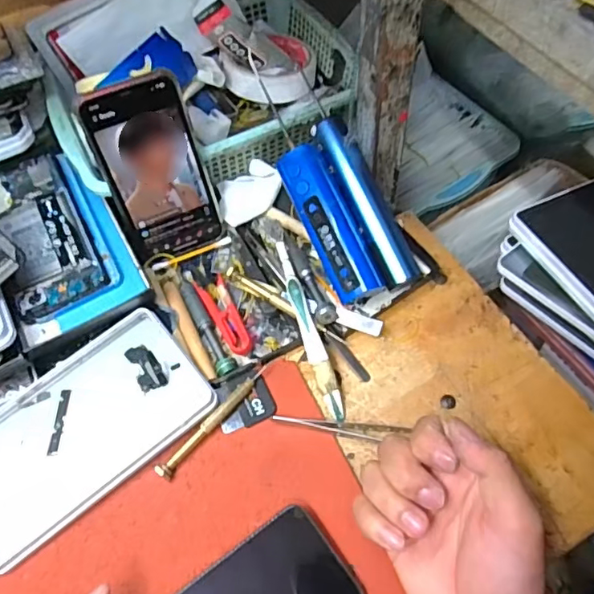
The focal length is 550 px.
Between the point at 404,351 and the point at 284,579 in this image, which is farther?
the point at 404,351

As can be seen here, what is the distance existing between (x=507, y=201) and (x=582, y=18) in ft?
1.115

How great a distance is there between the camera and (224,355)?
1.414ft

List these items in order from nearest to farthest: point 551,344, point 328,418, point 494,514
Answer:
point 494,514
point 328,418
point 551,344

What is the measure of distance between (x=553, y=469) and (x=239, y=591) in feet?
0.734

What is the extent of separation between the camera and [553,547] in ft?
1.161

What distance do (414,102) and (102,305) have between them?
468mm

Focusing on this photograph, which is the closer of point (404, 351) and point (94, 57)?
point (404, 351)

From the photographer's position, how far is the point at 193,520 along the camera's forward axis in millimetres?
370

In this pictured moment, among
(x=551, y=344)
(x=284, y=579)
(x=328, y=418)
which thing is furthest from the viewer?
(x=551, y=344)

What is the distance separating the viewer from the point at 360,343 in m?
0.436

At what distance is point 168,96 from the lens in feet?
1.336

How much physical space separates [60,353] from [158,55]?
268 millimetres

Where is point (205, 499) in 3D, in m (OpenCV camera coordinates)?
(-0.062, 0.139, 0.377)

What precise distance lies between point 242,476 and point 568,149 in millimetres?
517

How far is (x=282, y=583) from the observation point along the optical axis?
33.7 centimetres

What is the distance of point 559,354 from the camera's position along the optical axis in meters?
0.466

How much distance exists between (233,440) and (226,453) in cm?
1.0

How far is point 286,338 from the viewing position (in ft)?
1.439

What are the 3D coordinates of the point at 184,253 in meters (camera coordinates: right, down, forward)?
(-0.099, -0.038, 0.482)

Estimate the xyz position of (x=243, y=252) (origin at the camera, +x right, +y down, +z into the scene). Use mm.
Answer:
(-46, -38, 472)

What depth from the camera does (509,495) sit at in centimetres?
28.6

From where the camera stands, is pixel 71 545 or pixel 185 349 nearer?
pixel 71 545
